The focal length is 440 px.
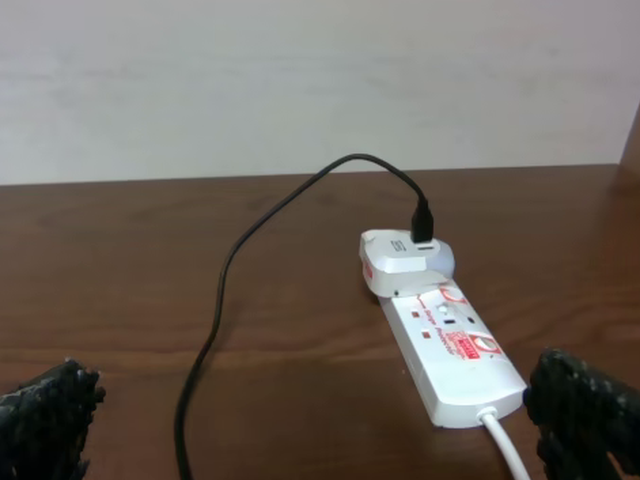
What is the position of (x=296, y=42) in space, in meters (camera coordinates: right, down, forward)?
(-0.029, -0.243, 0.540)

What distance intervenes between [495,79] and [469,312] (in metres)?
0.39

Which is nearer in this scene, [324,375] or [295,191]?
[324,375]

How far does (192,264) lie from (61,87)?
296 millimetres

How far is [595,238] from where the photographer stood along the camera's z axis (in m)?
0.50

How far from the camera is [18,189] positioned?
22.51 inches

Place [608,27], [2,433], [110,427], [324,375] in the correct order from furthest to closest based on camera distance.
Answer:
[608,27] → [324,375] → [110,427] → [2,433]

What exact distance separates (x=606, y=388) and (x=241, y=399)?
25.7 cm

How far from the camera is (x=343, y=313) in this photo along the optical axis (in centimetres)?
37.6

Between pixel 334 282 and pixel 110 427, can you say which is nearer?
pixel 110 427

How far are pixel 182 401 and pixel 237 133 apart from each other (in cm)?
38.7

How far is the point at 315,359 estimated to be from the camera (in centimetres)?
33.0

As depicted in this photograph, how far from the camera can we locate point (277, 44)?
21.15 inches

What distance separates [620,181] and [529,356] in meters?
0.43

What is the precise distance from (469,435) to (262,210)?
13.51 inches

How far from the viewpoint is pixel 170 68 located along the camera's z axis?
52.9cm

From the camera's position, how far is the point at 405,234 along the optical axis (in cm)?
37.0

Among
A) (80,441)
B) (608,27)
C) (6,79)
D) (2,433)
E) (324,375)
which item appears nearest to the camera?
(2,433)

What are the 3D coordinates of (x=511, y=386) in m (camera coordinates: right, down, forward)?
(0.121, 0.093, 0.285)

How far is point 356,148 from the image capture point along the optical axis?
62.4 centimetres

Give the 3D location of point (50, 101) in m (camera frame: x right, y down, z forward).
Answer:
(-0.333, -0.172, 0.525)

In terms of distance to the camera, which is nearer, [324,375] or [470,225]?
[324,375]

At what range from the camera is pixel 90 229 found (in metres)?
0.49
